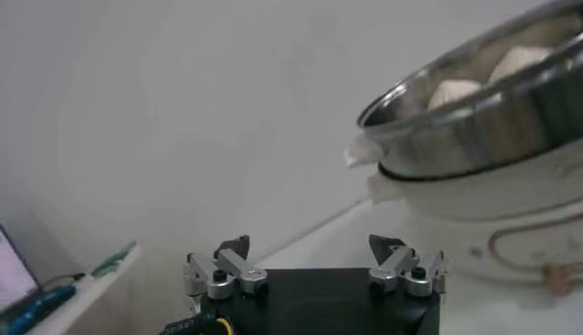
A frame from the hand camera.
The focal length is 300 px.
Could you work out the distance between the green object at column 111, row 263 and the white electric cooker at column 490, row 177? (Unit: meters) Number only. 0.584
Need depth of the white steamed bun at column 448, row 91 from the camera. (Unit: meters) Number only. 0.410
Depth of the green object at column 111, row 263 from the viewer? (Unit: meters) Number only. 0.525
